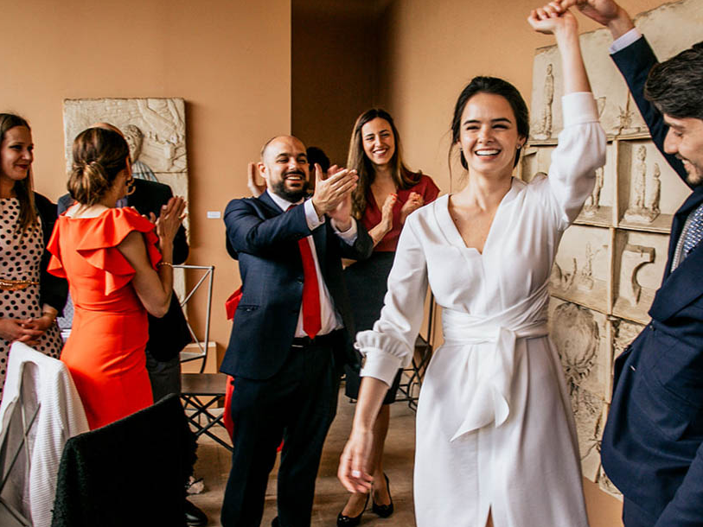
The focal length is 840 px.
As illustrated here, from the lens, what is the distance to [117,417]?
9.83ft

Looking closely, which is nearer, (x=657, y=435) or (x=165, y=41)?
(x=657, y=435)

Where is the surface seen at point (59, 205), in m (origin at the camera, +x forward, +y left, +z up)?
(3.76, 1.26, 0.25)

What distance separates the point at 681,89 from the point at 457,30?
3.95 m

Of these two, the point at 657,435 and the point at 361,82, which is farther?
the point at 361,82

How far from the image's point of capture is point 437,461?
210cm

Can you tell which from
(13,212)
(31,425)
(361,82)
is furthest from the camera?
(361,82)

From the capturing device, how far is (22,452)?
284 cm

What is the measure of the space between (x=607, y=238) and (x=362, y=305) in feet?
4.43

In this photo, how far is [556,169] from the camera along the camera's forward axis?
6.51 ft

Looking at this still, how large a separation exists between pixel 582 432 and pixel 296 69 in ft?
19.0

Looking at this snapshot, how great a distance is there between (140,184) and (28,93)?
3.23 m

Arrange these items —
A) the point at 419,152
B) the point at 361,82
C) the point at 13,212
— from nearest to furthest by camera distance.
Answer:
the point at 13,212, the point at 419,152, the point at 361,82

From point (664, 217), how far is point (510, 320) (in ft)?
2.81

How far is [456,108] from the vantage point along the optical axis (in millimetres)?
2186

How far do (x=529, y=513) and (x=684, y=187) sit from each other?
3.66 feet

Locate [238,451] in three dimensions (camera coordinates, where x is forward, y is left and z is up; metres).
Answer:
(3.19, 0.43, -0.71)

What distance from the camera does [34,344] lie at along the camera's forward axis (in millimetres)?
3260

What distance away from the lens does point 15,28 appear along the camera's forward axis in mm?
6724

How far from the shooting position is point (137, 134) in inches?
268

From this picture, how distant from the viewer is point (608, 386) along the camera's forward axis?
292 cm

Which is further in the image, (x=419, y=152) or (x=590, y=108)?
(x=419, y=152)

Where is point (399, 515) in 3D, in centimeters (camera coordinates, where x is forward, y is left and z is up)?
(394, -23, -120)
